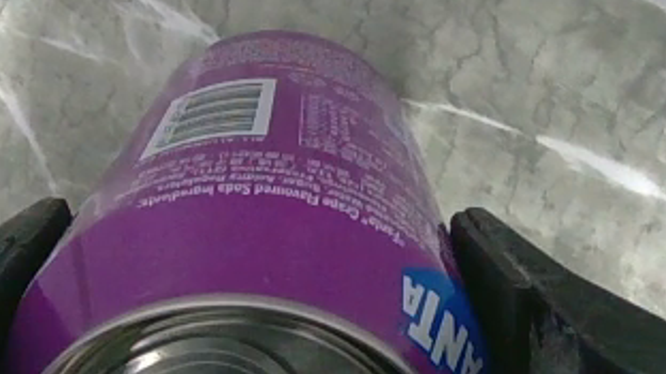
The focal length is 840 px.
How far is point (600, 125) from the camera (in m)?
0.199
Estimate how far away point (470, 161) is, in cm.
20.5
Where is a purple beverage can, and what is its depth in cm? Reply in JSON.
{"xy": [246, 351], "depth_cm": 9.2}
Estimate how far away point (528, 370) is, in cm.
9.9
